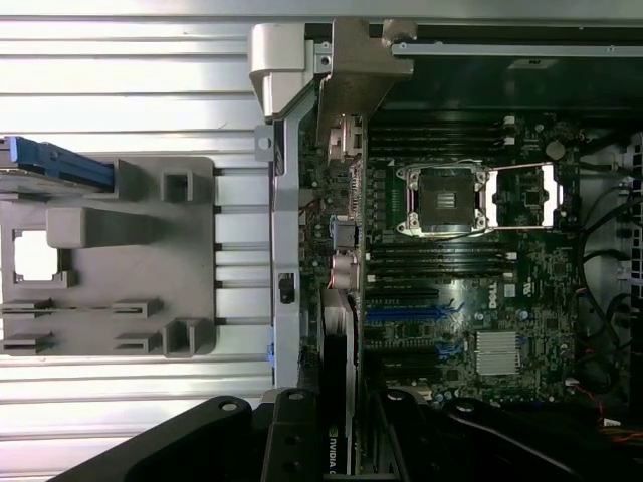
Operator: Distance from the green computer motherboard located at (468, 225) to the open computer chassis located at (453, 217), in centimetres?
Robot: 1.8 centimetres.
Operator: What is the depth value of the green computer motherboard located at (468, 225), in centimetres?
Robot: 40.4 centimetres.
